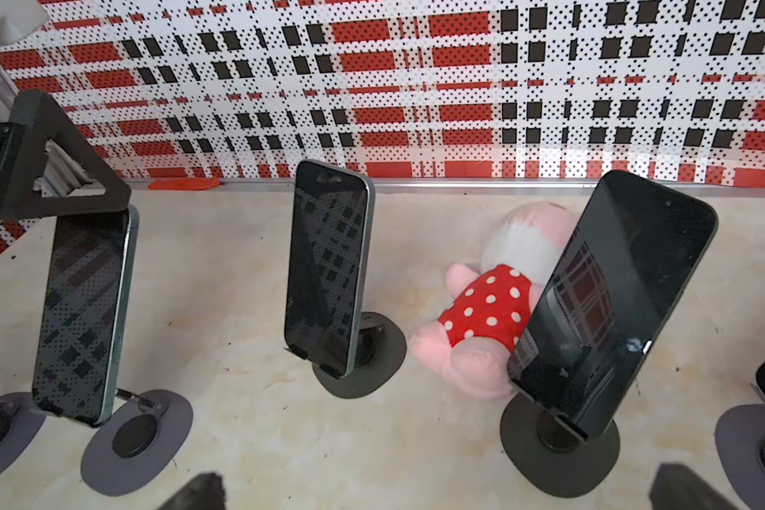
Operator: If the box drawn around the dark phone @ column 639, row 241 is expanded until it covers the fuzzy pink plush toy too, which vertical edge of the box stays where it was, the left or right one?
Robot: right
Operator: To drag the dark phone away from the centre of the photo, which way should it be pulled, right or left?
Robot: right
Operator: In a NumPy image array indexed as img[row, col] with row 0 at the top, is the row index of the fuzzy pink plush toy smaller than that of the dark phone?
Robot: no
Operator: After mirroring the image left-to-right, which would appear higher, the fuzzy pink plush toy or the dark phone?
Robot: the dark phone
